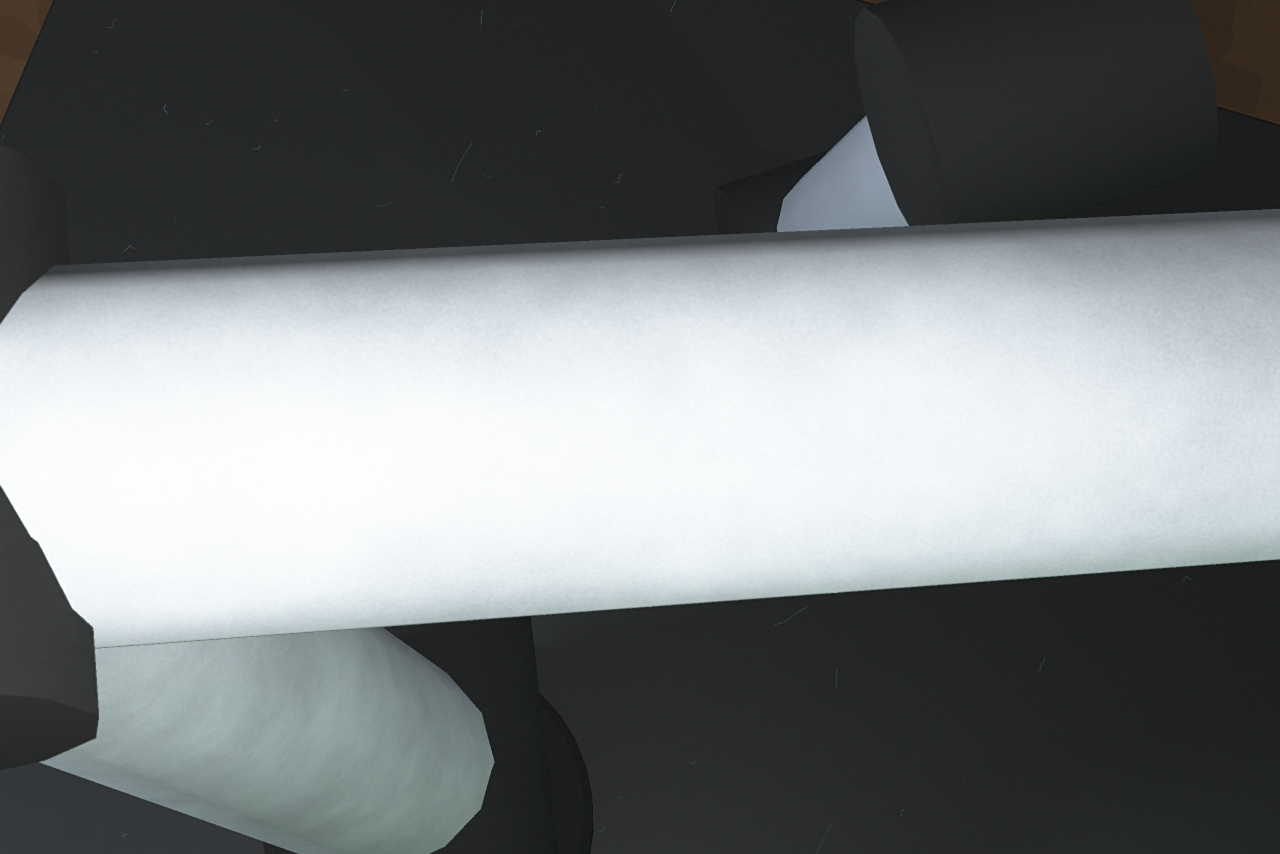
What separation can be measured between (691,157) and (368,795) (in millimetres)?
479

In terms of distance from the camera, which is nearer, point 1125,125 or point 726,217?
point 1125,125

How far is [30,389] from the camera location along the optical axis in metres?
0.531

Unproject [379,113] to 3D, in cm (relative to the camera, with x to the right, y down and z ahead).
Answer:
(-12.5, -15.1, 126.1)

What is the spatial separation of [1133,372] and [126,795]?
27.70 inches

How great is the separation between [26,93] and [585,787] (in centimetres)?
43.6

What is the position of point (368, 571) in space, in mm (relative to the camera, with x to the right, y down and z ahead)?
(-57, 30, 552)

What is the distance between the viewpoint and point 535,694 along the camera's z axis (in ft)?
3.412

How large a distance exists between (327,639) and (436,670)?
183 mm

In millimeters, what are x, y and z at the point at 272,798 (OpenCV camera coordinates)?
(-112, 113, 801)

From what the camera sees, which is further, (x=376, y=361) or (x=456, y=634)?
(x=456, y=634)

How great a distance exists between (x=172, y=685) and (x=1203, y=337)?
0.904ft

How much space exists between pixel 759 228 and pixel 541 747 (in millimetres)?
238

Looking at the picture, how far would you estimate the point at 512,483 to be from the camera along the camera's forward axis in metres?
0.549

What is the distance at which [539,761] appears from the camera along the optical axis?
40.44 inches

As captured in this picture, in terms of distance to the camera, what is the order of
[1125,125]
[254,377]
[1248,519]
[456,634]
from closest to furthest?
[254,377]
[1248,519]
[1125,125]
[456,634]

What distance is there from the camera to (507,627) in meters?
1.026

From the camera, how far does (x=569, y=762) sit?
1138mm

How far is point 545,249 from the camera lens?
58.1 cm

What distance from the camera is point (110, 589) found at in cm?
54.1

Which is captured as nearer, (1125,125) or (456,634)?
(1125,125)

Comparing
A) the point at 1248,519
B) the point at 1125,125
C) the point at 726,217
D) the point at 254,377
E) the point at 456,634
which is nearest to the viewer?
the point at 254,377

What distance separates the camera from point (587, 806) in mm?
1135
